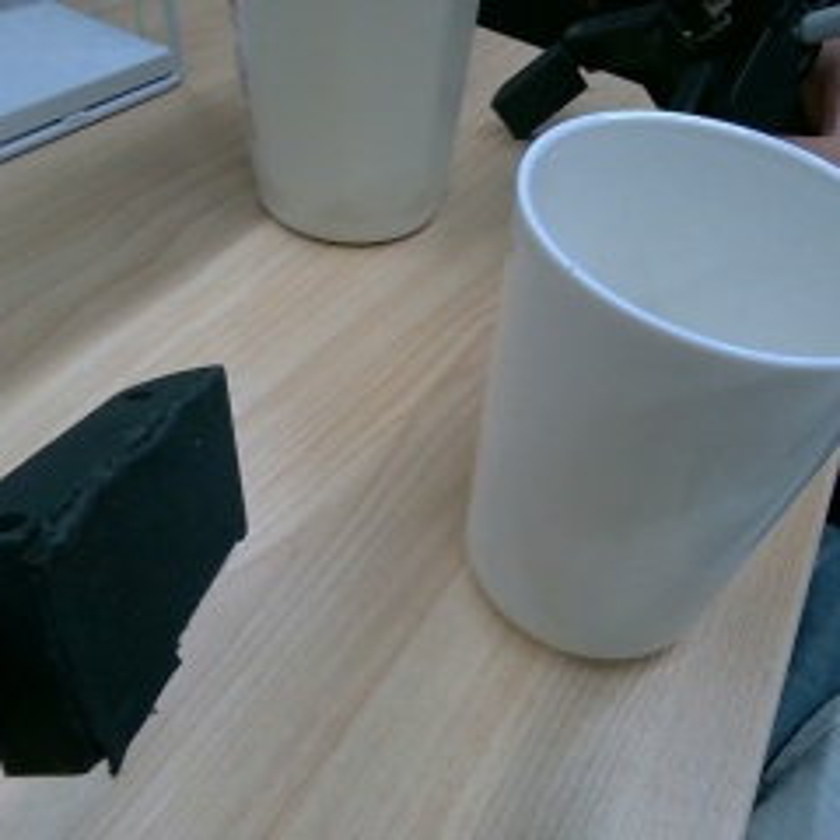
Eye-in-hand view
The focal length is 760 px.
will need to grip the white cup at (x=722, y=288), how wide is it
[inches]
roughly 2.5 in
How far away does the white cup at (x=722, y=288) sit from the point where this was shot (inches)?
It's 6.5 in away.
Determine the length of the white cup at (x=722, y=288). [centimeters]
Best guess, 11.2 cm.
